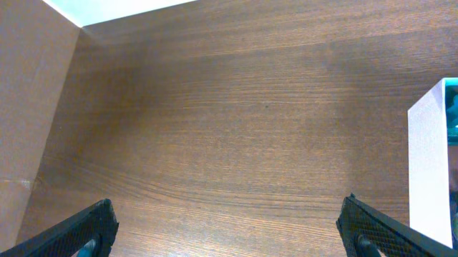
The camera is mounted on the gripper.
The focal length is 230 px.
If the end effector travels 3 inches straight along where it's pointed, does it stop short of the box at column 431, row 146? Yes or no? yes
Left/right offset of the box with respect to the end effector in inches? Around 8.1 inches to the right.
